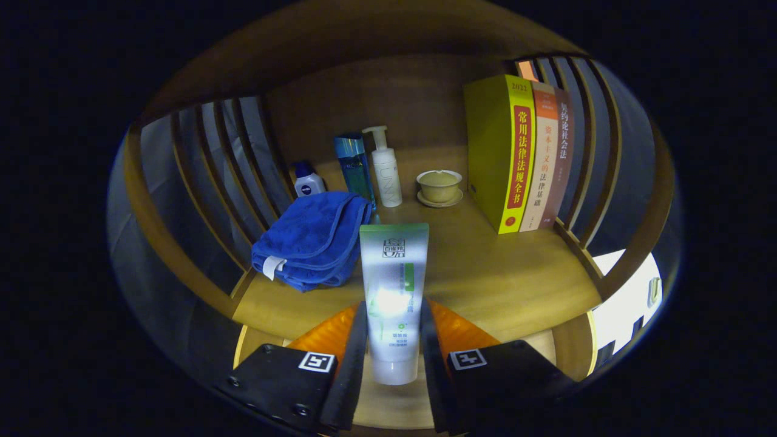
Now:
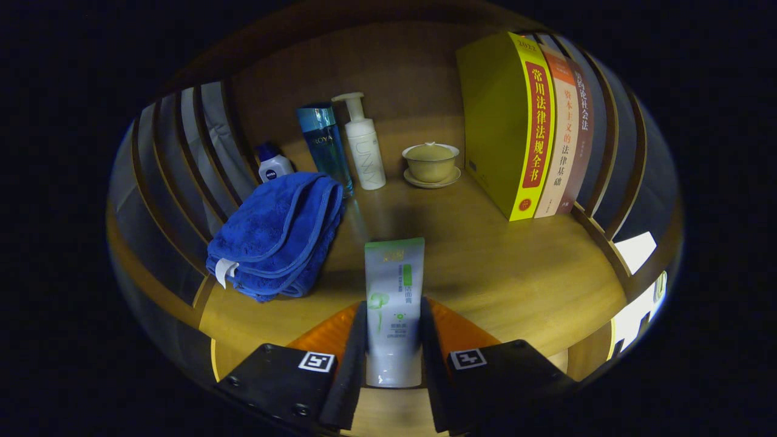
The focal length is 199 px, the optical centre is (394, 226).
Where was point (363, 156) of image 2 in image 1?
[385, 180]
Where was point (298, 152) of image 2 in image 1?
[329, 171]
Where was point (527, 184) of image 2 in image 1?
[511, 205]
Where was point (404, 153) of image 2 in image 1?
[418, 178]
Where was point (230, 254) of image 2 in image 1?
[279, 252]
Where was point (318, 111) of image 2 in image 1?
[351, 141]
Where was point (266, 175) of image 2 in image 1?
[302, 190]
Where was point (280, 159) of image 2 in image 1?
[315, 177]
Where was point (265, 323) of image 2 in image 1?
[307, 308]
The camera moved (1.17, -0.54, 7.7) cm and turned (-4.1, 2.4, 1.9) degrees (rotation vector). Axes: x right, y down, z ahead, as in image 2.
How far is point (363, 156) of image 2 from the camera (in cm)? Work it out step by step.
Same point in image 1: (385, 180)
Lens distortion: too large to triangulate
Depth by eye ≈ 27.8 cm
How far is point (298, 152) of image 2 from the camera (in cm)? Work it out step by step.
Same point in image 1: (329, 171)
Lens distortion: too large to triangulate
Depth by eye ≈ 29.4 cm
